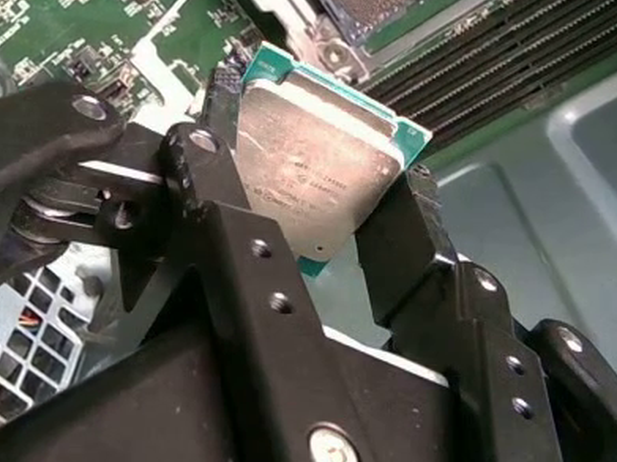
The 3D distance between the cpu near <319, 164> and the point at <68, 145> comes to 0.063 meters.
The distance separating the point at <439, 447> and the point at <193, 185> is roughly 0.053 meters.
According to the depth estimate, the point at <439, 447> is 0.086 meters from the camera.
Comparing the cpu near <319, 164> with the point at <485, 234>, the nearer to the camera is the cpu near <319, 164>.
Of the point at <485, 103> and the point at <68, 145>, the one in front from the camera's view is the point at <68, 145>.
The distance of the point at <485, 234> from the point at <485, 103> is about 0.053 meters.
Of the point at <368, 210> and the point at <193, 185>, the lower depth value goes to the point at <193, 185>.
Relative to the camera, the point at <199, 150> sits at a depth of 0.112 meters.
